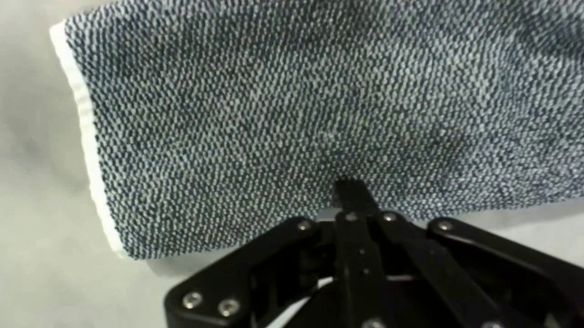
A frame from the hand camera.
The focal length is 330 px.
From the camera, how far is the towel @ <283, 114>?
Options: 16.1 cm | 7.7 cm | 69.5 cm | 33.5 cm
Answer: 16.1 cm
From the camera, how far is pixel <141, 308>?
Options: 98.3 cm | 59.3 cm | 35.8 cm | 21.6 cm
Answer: 21.6 cm
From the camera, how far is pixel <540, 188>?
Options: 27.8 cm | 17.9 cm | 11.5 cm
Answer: 17.9 cm
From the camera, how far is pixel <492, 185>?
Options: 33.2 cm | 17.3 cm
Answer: 17.3 cm
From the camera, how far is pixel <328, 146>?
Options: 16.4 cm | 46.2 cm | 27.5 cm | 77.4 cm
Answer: 16.4 cm
